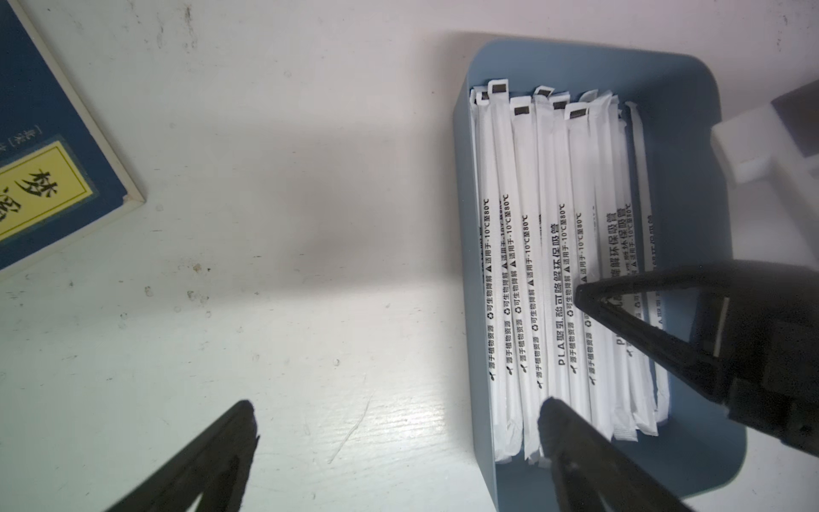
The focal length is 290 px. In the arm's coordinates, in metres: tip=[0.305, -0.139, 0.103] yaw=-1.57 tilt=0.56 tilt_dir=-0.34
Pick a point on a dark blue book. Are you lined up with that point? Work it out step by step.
Dark blue book: at (66, 185)
Where the gripper would land: (376, 343)
Error right in the picture ≈ -0.162 m
Error up in the picture ≈ 0.088 m
Picture right, in the arm's axes = (cos(yaw), sin(yaw)) = (cos(-1.57), sin(-1.57)) = (0.001, -1.000)
Picture up, in the arm's axes = (-sin(yaw), cos(yaw)) = (1.000, 0.001)
Move = error right × picture right + error up × picture up = -0.162 × (0.001, -1.000) + 0.088 × (1.000, 0.001) = (0.088, 0.162) m
Target = tip + move = (0.305, -0.139) + (0.088, 0.162) = (0.393, 0.023) m
Length of the move = √(0.088² + 0.162²) = 0.184 m
Lined up (within 0.02 m)? 0.184 ≥ 0.02, so no
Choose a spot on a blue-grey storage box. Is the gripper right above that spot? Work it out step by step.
Blue-grey storage box: at (695, 455)
Where the gripper would land: (376, 343)
Error right in the picture ≈ 0.226 m
Error up in the picture ≈ -0.081 m
Picture right, in the arm's axes = (cos(yaw), sin(yaw)) = (cos(-1.57), sin(-1.57)) = (0.001, -1.000)
Picture up, in the arm's axes = (-sin(yaw), cos(yaw)) = (1.000, 0.001)
Move = error right × picture right + error up × picture up = 0.226 × (0.001, -1.000) + (-0.081) × (1.000, 0.001) = (-0.081, -0.226) m
Target = tip + move = (0.305, -0.139) + (-0.081, -0.226) = (0.224, -0.365) m
Length of the move = √((-0.081)² + (-0.226)²) = 0.240 m
Lined up (within 0.02 m)? 0.240 ≥ 0.02, so no
